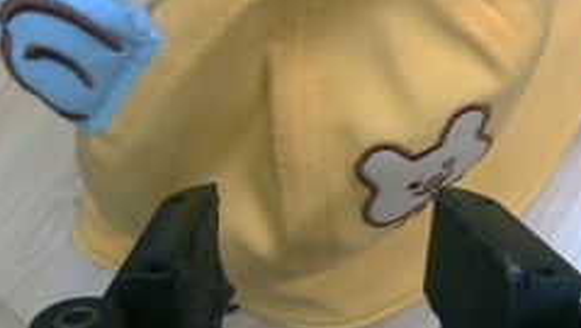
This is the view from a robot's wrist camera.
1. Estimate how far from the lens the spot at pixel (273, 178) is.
15.0 cm.
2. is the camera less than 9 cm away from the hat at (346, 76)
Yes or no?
No.
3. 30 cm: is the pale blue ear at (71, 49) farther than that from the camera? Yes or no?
No.
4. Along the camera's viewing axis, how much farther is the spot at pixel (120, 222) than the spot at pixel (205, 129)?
3.0 cm.
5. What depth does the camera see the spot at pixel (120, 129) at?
14.1 cm.
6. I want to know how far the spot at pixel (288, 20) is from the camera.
13.1 cm.
